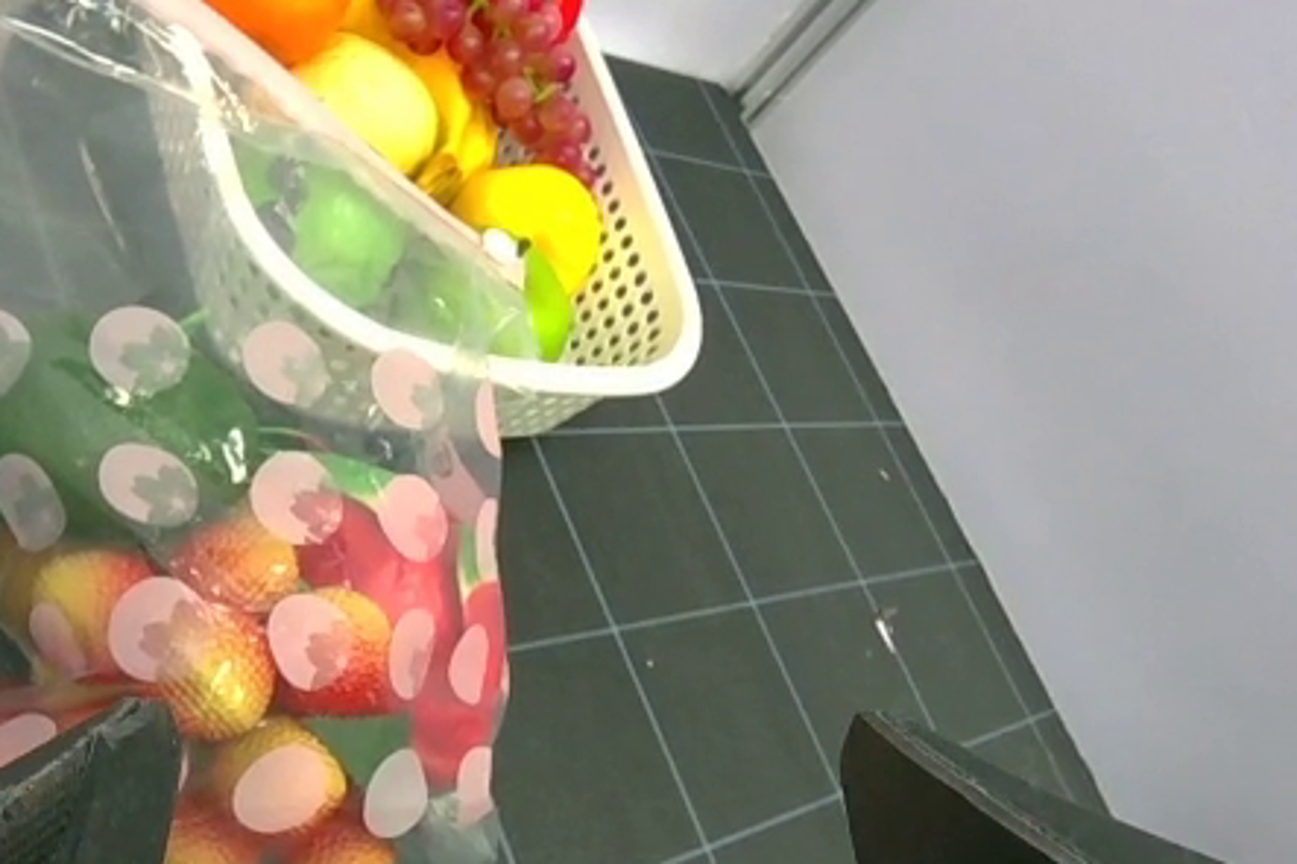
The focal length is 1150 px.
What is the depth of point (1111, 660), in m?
0.762
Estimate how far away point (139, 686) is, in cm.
27.8
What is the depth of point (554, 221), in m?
0.542
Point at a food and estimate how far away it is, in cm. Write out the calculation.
Pixel: (537, 203)
Opposite edges: (484, 173), (599, 254)
Span in pixels = √((599 − 484)² + (254 − 173)²) = 141 px
True span ≈ 6.7 cm
Distance = focal length × true span / span in pixels = 1150 × 6.7 / 141 = 54.6 cm
